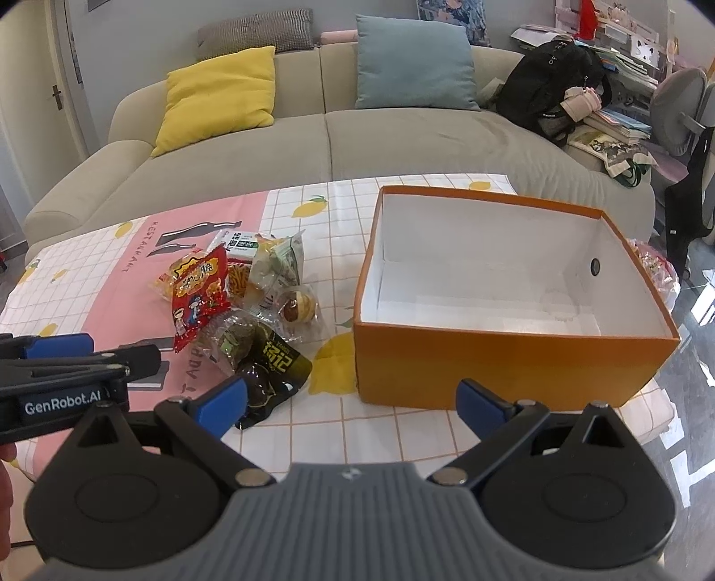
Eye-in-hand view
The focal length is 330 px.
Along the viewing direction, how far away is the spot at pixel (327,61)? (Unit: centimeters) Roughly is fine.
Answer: 105 centimeters
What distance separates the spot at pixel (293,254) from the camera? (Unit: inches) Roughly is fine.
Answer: 15 inches
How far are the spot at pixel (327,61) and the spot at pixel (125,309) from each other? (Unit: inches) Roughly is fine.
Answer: 46 inches
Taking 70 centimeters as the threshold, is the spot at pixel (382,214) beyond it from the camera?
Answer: No
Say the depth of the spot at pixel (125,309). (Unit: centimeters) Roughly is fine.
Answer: 42 centimeters
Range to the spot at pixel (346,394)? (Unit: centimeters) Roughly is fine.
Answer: 32 centimeters
